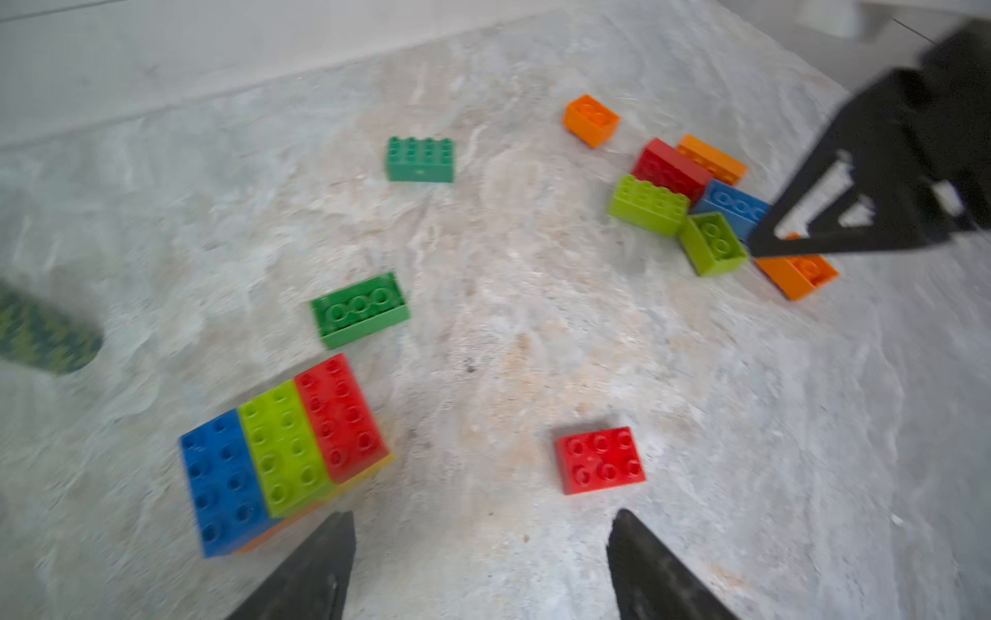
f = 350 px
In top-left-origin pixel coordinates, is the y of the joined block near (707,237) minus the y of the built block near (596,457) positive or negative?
Negative.
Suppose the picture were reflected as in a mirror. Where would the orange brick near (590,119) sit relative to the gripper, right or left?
Left.
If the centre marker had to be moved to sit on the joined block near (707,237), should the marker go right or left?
Right.
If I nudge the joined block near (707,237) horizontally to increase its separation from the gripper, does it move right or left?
Right.
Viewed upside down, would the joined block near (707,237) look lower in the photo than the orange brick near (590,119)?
No.
